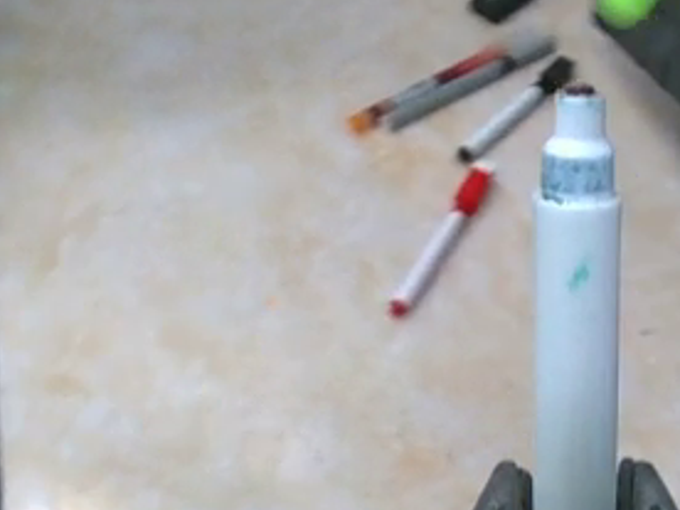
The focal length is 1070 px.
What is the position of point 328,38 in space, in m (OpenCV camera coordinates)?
(-0.003, -0.132, 0.688)

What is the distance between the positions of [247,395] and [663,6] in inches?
11.93

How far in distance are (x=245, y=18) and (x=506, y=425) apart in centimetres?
32.3

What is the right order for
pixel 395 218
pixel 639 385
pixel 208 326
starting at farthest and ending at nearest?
pixel 395 218
pixel 208 326
pixel 639 385

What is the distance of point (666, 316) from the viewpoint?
0.546m

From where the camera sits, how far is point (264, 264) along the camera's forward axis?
58.0 cm

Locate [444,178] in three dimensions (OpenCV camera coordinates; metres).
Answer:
(0.060, -0.043, 0.613)

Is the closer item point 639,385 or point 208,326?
point 639,385

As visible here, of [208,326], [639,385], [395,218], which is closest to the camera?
[639,385]

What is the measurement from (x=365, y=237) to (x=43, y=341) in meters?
0.163

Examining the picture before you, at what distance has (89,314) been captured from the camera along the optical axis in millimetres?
565

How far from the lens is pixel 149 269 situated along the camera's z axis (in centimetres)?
58.1

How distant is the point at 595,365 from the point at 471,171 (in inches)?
19.56

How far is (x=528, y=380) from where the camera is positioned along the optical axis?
52.6 centimetres

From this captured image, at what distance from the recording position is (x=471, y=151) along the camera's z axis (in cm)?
61.5

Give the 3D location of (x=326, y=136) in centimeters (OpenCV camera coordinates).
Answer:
(-0.4, -6.7, 63.6)

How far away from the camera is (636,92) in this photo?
653mm

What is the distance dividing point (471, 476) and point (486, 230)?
151mm

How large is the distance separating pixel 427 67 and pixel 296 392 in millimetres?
240

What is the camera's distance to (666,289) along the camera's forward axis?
55.9 centimetres

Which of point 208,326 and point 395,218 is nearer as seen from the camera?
point 208,326

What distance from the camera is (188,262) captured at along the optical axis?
58.3cm
